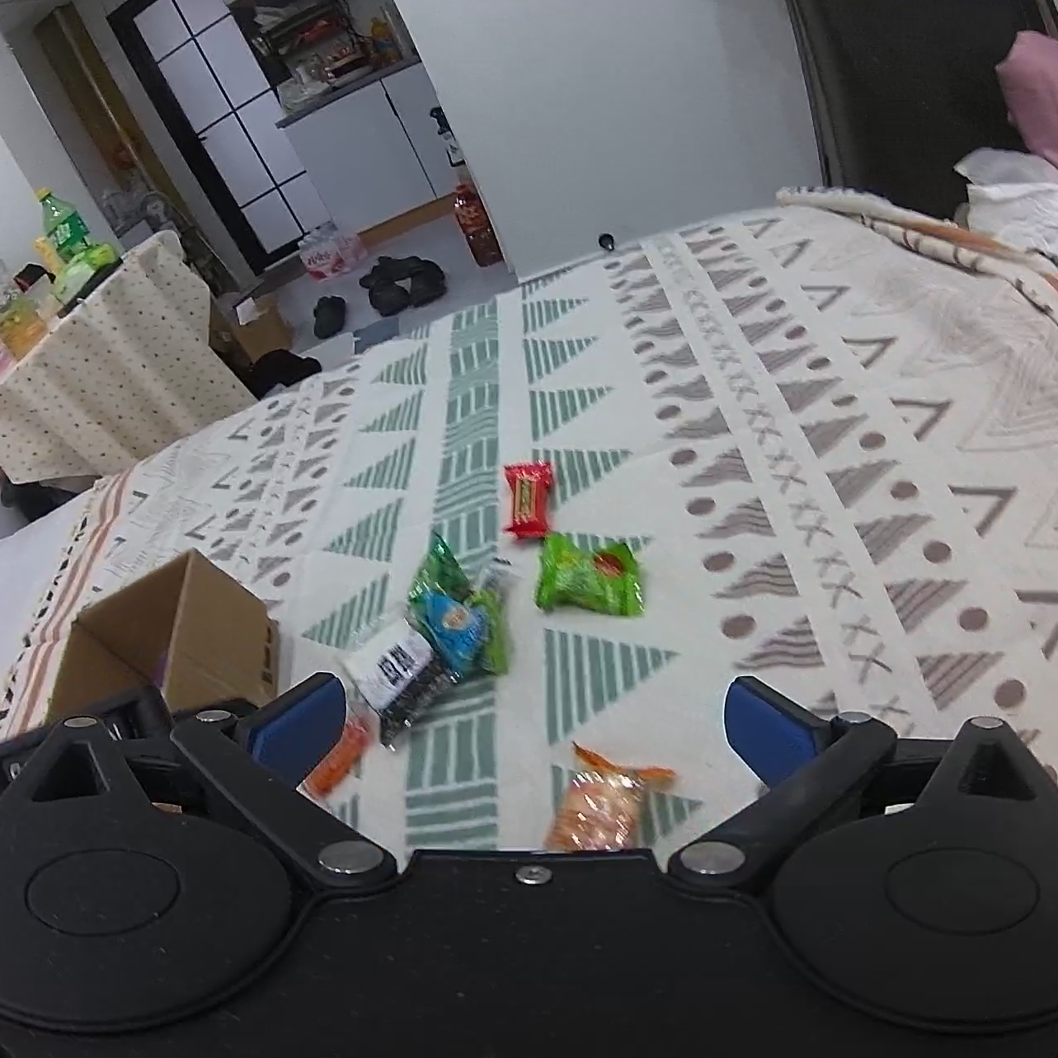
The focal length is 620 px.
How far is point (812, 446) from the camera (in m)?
0.36
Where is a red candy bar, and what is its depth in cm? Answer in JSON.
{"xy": [532, 481], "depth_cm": 42.1}
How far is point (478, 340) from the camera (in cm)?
62.0
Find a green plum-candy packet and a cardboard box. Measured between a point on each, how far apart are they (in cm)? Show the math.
Green plum-candy packet: pixel (600, 581), depth ≈ 33.7 cm
Cardboard box: pixel (184, 630), depth ≈ 31.7 cm
Offset in the image plane ≈ 24.4 cm
Depth offset = 33.7 − 31.7 = 2.0 cm
Total distance = √(offset in the image plane² + depth offset²) = √(24.4² + 2.0²) = 24.5 cm
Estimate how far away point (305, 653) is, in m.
0.41
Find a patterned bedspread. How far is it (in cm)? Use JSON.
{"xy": [876, 489], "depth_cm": 32.2}
